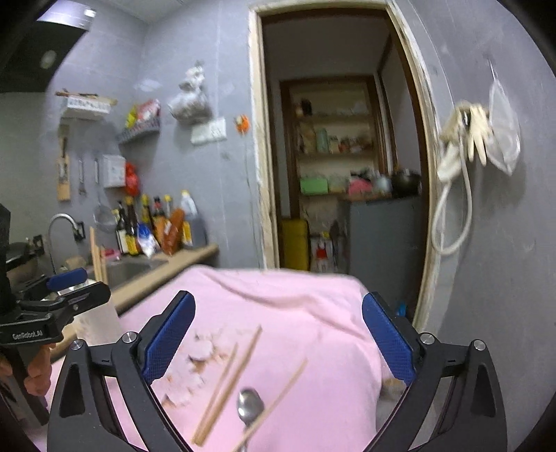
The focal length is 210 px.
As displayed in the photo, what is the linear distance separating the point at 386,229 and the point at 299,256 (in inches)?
36.96

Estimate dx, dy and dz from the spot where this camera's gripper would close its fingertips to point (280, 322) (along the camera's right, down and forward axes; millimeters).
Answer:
(7, 127, 234)

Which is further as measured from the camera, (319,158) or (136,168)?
(319,158)

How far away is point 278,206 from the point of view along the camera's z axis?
0.948m

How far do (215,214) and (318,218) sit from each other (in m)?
1.363

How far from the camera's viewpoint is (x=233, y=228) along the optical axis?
0.898 meters

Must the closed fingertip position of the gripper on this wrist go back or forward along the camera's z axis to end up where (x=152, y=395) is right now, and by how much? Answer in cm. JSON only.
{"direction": "back", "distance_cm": 8.7}

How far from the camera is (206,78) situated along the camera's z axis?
0.768 meters

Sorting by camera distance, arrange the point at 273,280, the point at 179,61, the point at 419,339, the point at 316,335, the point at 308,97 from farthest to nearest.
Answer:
the point at 308,97 → the point at 179,61 → the point at 273,280 → the point at 316,335 → the point at 419,339

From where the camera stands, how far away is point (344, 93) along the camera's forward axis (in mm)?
1784

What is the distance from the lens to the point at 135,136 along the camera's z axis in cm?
82.8

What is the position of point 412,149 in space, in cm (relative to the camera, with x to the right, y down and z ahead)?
(91.8, -55.9, 114.7)

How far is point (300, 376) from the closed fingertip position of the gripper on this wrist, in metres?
0.187

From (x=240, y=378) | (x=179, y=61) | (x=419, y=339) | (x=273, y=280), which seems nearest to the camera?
(x=419, y=339)

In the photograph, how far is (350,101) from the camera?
1.784m

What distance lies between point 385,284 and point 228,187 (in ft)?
3.443

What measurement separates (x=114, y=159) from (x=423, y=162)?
143.0 cm

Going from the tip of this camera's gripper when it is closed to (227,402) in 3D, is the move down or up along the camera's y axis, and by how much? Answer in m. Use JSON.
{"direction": "down", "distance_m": 0.171}

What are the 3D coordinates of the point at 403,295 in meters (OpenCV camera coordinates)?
(0.809, 0.401, 1.138)

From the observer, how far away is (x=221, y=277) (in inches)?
20.47

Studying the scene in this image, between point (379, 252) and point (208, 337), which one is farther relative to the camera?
point (379, 252)

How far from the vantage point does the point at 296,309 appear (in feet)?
1.287

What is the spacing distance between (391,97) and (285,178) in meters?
1.269

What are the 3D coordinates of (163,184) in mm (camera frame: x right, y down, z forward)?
(-555, -237, 937)

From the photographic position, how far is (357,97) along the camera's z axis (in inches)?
68.97

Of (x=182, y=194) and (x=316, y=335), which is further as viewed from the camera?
(x=182, y=194)

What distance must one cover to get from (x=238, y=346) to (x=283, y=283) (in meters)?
0.193
